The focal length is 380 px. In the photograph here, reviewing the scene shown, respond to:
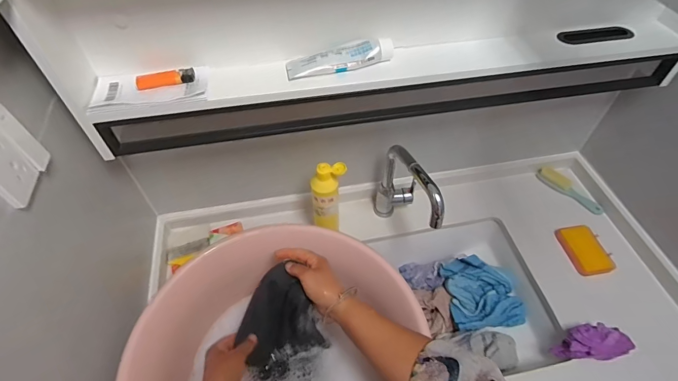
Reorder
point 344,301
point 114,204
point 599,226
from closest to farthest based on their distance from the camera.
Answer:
point 344,301, point 114,204, point 599,226

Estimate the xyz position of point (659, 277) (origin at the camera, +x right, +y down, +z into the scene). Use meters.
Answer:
(0.645, 0.175, 0.755)

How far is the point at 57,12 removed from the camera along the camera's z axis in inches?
18.88

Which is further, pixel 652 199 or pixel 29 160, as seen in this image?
pixel 652 199

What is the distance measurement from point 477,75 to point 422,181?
19.3 cm

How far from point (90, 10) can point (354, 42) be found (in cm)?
36.3

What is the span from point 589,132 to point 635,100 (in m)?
0.140

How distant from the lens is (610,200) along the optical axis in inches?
33.51

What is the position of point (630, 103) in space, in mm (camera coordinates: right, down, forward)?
(584, -174, 753)

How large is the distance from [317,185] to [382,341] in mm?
305

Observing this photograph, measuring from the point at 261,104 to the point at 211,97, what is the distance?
0.071 meters

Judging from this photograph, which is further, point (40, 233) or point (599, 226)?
point (599, 226)

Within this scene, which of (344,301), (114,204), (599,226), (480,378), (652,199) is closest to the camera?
(480,378)

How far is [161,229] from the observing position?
81.5 centimetres

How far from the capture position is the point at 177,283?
22.71 inches

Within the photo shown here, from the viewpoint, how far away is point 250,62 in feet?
2.095

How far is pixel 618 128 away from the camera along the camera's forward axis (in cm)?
79.4

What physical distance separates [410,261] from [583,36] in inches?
23.01

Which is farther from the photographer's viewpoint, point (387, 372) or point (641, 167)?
point (641, 167)

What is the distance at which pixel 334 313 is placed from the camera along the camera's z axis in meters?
0.530

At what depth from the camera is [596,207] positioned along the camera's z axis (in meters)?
0.868

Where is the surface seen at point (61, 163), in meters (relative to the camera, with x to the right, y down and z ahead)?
(-0.380, -0.036, 0.514)

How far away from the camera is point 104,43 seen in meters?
0.534
